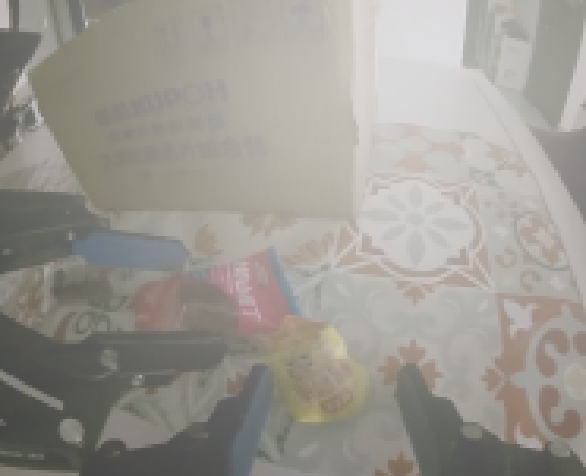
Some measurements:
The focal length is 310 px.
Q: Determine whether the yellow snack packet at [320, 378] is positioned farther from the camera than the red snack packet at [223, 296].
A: no
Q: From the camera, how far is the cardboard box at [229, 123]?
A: about 15.4 centimetres
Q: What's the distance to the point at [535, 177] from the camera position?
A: about 20.2 centimetres
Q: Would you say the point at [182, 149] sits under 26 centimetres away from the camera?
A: yes
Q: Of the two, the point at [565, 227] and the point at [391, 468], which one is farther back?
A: the point at [565, 227]
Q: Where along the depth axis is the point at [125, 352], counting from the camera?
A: about 8.4 centimetres
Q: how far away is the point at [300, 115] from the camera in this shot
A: about 14.1 centimetres
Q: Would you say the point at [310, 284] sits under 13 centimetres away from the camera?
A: no
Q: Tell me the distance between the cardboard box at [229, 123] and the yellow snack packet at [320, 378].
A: about 12.8 centimetres
